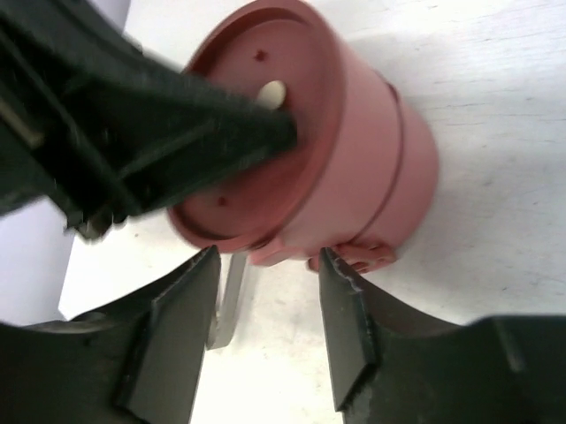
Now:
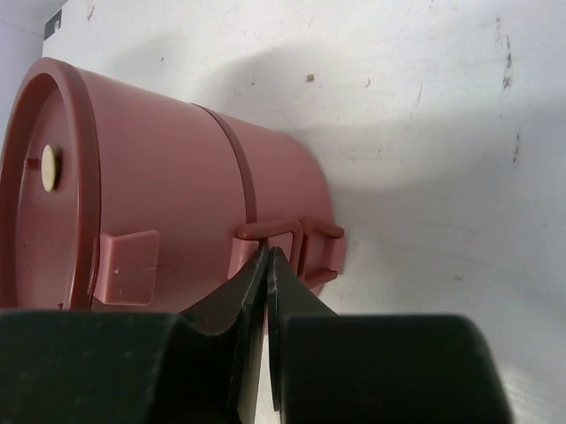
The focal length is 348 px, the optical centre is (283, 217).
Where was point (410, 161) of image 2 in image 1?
out of view
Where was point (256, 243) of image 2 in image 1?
moved
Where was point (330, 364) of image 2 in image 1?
on the gripper
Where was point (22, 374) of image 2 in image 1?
on the gripper
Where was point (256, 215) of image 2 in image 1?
moved
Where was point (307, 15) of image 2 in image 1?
out of view
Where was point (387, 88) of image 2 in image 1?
out of view
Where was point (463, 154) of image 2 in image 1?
out of view
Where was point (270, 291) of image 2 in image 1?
on the gripper
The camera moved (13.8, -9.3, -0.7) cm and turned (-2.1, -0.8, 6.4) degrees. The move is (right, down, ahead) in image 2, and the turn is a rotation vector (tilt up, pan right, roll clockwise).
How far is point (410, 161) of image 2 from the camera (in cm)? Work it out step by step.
Match in image 1: out of view, so can't triangulate
Estimated depth ≈ 17.6 cm
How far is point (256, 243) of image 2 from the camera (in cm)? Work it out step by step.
Match in image 1: it moved, so can't triangulate
Estimated depth ≈ 14.3 cm
